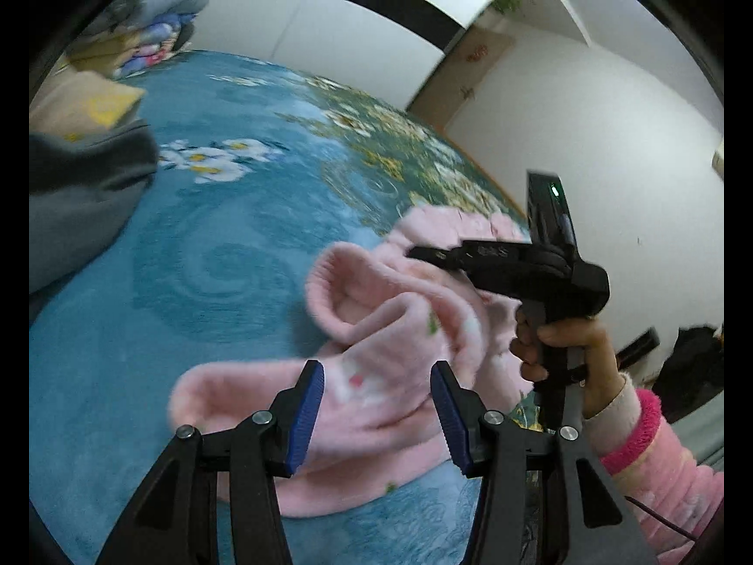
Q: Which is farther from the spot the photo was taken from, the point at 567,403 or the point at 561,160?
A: The point at 561,160.
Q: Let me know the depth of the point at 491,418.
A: 0.072 m.
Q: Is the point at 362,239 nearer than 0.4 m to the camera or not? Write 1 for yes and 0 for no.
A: 1
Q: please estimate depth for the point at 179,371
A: 0.134 m.
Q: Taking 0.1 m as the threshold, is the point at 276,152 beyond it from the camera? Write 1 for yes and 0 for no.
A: 1
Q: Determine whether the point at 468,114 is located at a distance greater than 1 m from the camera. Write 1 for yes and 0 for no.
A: 1
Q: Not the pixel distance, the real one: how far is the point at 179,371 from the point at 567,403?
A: 0.275 m.
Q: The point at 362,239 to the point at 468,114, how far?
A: 3.041 m.
